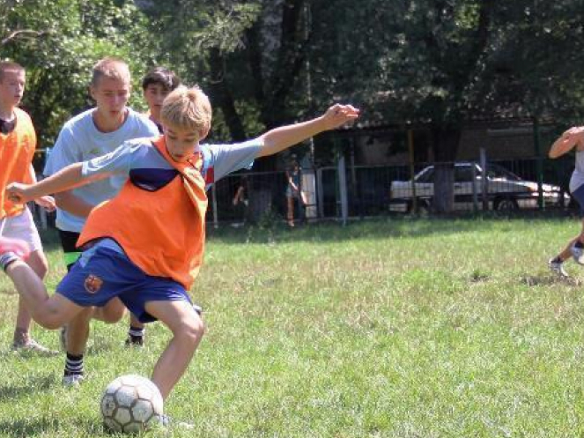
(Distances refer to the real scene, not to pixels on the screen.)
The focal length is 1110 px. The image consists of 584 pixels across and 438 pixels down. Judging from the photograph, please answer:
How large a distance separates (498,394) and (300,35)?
2456 centimetres

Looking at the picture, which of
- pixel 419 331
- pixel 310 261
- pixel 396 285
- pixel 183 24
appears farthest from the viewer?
pixel 183 24

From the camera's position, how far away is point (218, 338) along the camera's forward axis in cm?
830

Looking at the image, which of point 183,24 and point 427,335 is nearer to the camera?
point 427,335

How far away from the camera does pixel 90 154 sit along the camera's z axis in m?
7.03

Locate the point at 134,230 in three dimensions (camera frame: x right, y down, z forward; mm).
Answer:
(-781, 57, 5485)

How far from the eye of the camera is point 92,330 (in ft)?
29.9

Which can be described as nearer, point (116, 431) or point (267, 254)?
point (116, 431)

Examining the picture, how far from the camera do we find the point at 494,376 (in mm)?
6354

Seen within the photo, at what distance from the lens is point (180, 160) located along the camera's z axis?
5.51 m

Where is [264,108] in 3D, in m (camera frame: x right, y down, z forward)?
(-0.73, -2.96, 29.87)

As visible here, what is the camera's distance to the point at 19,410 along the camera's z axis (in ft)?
19.4

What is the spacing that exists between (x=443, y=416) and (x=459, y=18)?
2308 centimetres

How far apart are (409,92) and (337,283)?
16.3 metres

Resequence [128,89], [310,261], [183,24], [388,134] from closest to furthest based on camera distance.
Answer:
[128,89] → [310,261] → [183,24] → [388,134]

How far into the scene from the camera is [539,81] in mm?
27768

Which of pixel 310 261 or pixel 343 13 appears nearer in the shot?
pixel 310 261

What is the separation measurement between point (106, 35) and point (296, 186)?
6.60m

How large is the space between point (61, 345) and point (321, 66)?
70.3 ft

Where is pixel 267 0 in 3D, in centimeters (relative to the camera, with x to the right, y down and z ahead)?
(-63, -557, 2839)

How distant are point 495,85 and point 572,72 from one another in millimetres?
2602

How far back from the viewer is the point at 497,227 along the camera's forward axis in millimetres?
20800

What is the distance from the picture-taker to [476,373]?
6466 mm
